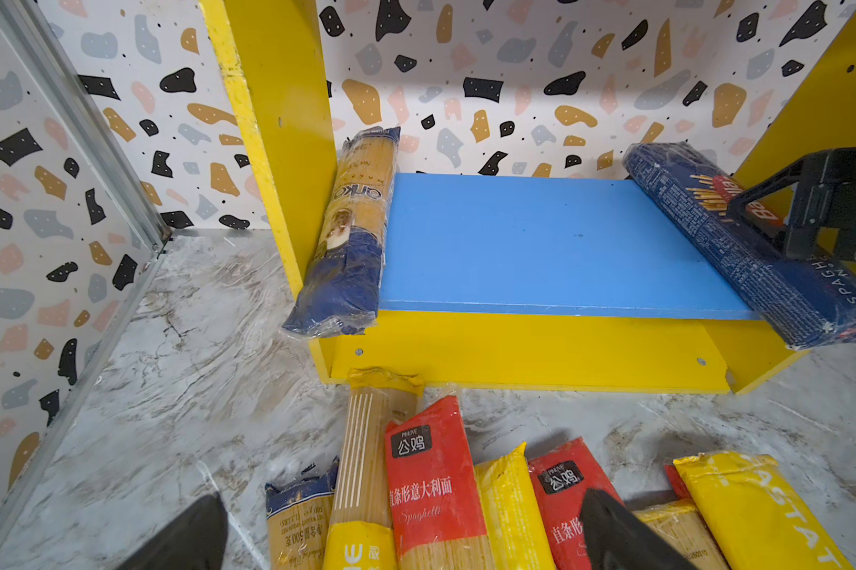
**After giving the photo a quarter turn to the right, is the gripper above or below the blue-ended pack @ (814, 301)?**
above

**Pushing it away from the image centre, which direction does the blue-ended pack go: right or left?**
right

